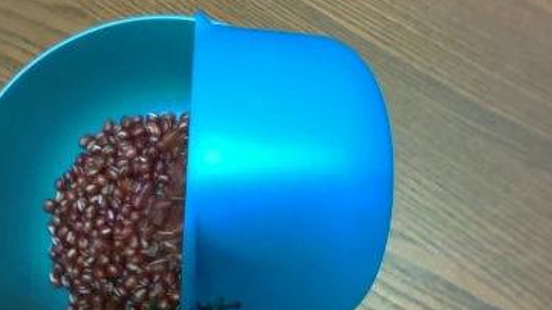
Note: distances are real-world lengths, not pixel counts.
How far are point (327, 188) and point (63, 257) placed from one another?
18.0 centimetres

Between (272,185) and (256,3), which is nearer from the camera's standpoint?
(272,185)

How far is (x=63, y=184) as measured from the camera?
0.794ft

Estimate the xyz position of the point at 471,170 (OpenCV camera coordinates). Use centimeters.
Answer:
(11.5, 0.9, 31.7)

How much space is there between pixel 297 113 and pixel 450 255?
23.2 centimetres

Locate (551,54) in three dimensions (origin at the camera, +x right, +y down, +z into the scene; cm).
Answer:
(17.2, -6.4, 34.5)

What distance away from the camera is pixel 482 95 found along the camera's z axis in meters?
0.332

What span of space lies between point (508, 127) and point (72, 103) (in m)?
0.258

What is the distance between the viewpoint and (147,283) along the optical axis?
228mm

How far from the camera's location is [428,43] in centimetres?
34.0

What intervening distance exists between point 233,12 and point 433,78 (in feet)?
0.447

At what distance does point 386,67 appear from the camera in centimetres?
33.3

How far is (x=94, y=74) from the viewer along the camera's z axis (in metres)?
0.229

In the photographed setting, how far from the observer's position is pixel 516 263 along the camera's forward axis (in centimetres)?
30.3

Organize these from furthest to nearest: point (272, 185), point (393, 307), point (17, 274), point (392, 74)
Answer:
point (392, 74) → point (393, 307) → point (17, 274) → point (272, 185)

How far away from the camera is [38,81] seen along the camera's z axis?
21.0 centimetres

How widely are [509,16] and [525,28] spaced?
0.040ft

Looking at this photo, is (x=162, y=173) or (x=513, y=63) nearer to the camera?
(x=162, y=173)

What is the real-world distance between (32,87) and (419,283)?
9.10 inches

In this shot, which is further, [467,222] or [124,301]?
[467,222]

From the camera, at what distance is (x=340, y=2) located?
34.4 centimetres

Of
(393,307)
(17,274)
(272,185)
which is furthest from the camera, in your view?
(393,307)

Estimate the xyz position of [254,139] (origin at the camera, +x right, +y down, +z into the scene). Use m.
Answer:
(-0.004, -0.003, 0.094)
